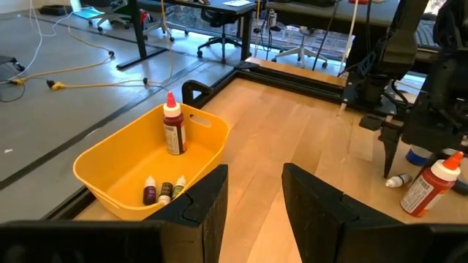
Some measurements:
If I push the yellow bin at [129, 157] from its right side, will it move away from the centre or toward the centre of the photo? Away from the centre
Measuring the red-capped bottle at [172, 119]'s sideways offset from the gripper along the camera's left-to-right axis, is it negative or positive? Negative
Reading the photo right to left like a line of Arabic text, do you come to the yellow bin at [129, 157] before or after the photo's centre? After
